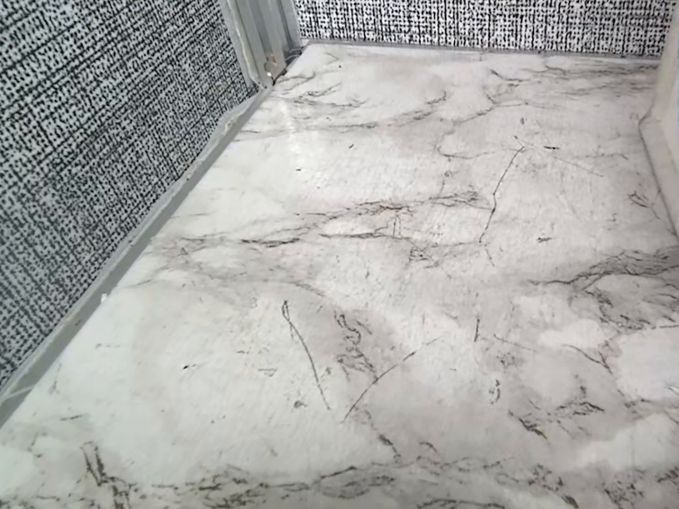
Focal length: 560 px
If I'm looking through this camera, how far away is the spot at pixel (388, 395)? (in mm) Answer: 218
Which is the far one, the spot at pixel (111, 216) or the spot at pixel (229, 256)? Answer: spot at pixel (111, 216)
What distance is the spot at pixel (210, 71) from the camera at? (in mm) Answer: 459
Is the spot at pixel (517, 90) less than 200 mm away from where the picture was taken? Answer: No.
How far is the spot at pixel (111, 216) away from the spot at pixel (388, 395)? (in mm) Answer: 246
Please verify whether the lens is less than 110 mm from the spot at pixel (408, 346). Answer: No.
